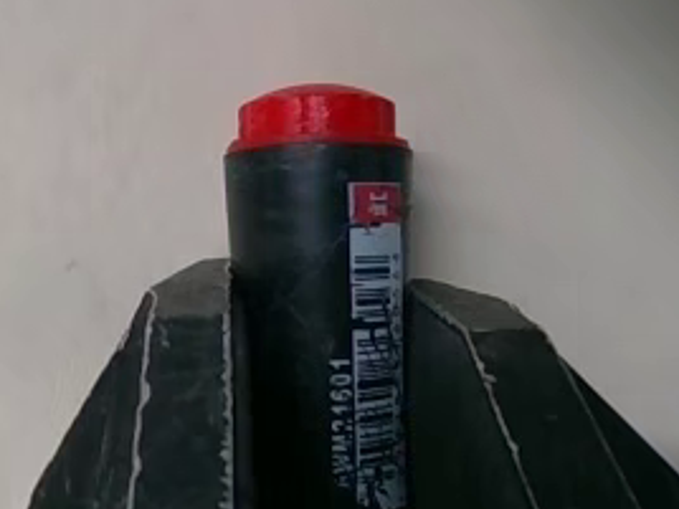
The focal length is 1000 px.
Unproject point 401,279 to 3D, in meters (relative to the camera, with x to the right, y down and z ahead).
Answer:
(0.006, 0.002, 0.096)

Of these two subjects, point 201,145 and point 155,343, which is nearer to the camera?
point 155,343

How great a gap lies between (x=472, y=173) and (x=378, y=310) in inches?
1.16

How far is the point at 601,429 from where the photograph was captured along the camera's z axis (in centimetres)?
7.5

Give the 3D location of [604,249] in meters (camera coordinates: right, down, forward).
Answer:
(0.030, -0.001, 0.119)

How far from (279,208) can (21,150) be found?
32mm

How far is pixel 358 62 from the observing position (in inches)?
4.48

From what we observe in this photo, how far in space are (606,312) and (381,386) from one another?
3.7cm

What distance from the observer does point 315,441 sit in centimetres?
9.1

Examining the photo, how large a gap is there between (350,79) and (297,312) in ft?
0.11

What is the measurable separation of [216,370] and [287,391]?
0.02 meters

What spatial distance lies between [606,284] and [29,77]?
69 mm

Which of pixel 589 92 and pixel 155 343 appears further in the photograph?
pixel 589 92

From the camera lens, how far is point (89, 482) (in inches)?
2.62

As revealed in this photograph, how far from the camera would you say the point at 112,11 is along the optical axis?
10.8 centimetres

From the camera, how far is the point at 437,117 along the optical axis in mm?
116

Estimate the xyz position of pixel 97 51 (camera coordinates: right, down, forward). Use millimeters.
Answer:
(-27, -22, 108)

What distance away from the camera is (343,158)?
9.3 centimetres

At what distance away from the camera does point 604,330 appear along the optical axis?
0.12 m

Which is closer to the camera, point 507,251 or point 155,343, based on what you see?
point 155,343

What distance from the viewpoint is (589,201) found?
0.12 metres
